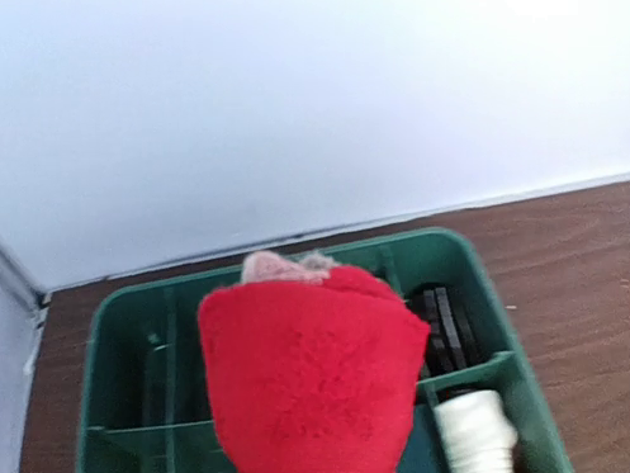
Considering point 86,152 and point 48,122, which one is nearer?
point 48,122

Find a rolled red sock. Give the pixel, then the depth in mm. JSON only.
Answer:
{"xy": [311, 397], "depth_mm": 73}

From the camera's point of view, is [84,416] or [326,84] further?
[326,84]

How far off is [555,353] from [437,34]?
30.6cm

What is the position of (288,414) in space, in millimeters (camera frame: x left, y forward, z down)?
(5, 72, 32)

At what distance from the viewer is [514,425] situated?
24.5cm

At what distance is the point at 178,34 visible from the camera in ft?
0.98

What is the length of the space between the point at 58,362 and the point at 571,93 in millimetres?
635

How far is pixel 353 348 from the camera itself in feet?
0.26

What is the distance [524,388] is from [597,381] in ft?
0.47

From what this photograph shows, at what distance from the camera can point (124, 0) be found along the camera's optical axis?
0.883 feet

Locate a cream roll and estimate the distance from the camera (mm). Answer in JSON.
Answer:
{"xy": [475, 448], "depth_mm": 237}

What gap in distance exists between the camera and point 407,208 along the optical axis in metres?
0.48

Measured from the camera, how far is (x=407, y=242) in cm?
34.0

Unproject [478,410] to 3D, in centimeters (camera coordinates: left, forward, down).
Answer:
(-10.9, 25.3, 11.5)

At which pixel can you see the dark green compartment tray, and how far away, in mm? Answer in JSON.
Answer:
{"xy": [127, 315], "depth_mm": 340}

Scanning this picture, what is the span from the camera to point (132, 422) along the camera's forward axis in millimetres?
307

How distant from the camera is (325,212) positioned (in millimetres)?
462

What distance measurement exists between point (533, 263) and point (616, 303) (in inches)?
4.03
